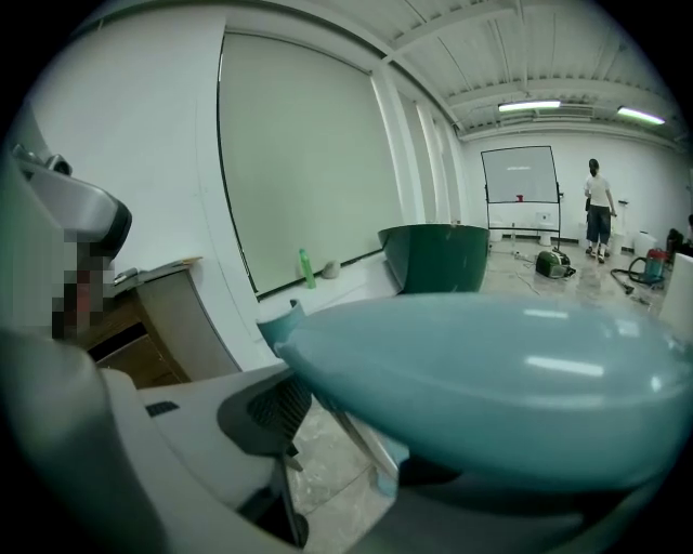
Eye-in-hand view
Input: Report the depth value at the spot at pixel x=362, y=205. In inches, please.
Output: 51.9 in
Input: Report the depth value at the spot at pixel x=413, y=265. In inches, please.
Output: 37.0 in
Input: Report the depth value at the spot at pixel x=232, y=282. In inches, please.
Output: 24.6 in
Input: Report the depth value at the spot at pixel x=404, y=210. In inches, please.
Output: 66.0 in
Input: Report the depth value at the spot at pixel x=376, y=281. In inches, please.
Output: 48.6 in
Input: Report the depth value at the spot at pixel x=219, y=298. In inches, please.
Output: 23.4 in
